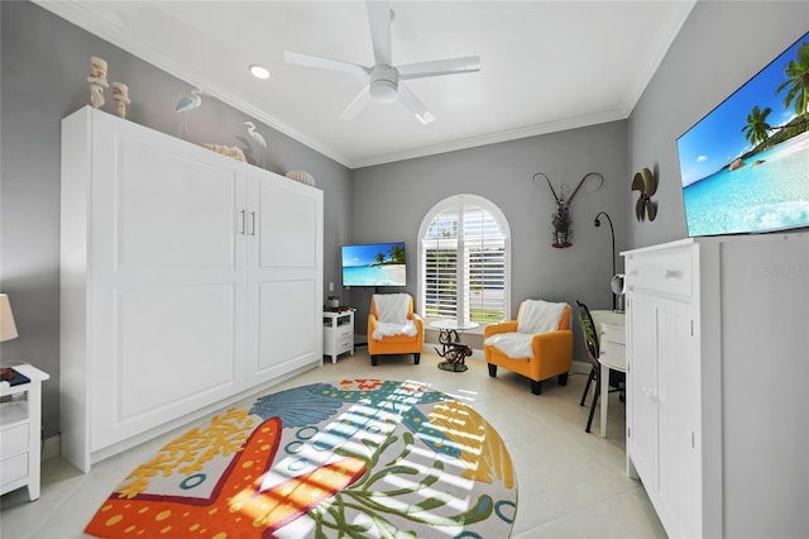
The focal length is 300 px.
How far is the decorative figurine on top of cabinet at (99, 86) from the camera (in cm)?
189.5
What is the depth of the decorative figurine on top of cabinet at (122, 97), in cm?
201.2
